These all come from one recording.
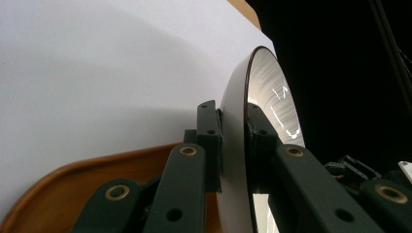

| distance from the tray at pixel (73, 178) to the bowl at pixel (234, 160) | 8.4 centimeters |
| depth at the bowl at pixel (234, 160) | 8.7 centimeters |
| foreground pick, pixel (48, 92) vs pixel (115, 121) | pixel (48, 92) |
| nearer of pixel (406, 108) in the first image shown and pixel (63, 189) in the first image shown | pixel (63, 189) in the first image shown |
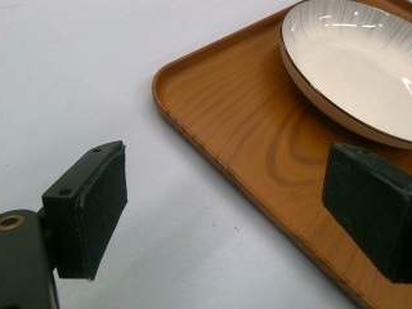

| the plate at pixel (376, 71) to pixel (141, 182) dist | 25.0 centimeters |
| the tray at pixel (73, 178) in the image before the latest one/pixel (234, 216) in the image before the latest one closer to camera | pixel (234, 216) in the image before the latest one |
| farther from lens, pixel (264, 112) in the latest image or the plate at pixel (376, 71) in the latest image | the plate at pixel (376, 71) in the latest image |
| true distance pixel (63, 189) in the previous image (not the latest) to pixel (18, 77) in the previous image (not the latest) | 6.0 centimeters |
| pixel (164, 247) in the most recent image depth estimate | 15.5 centimeters |
